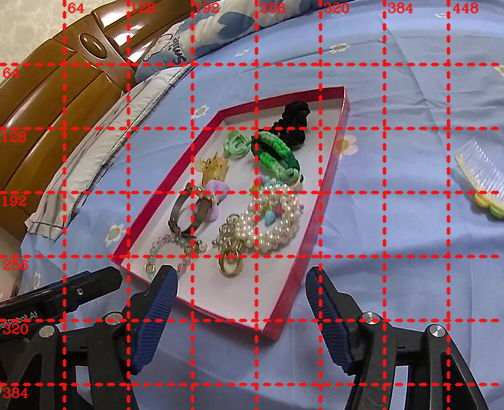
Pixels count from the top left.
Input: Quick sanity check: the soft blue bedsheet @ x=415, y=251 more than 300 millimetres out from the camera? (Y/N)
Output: N.
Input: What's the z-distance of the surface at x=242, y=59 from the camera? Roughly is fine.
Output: ~599 millimetres.
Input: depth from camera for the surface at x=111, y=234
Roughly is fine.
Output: ~342 millimetres.
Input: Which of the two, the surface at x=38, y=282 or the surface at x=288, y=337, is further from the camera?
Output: The surface at x=38, y=282.
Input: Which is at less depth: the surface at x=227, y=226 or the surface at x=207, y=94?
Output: The surface at x=227, y=226.
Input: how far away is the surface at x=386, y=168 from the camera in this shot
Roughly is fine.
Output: ~202 millimetres.
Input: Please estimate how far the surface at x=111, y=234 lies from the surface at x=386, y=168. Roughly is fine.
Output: ~379 millimetres.
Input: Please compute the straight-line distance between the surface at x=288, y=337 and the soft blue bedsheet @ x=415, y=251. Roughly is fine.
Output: ~105 millimetres.
